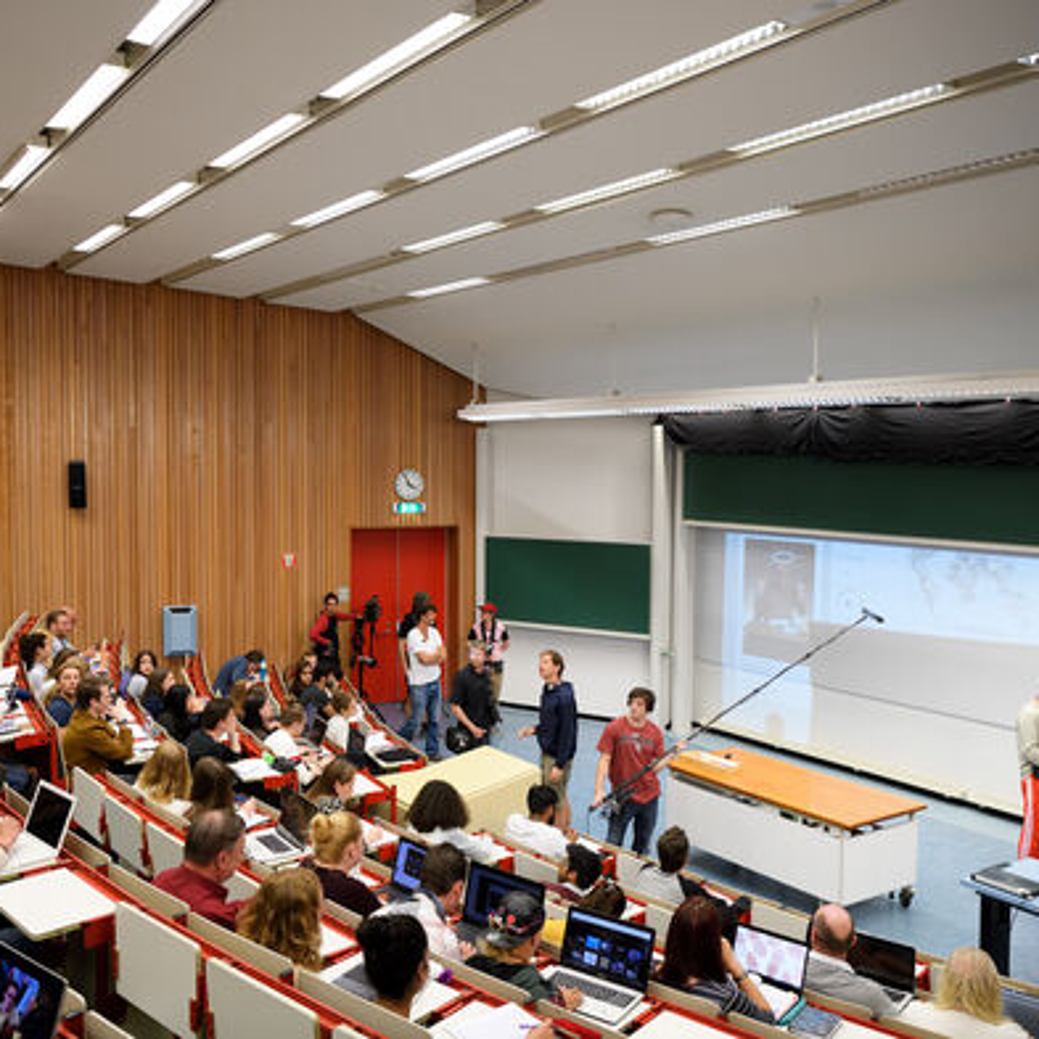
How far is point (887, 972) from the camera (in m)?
3.908
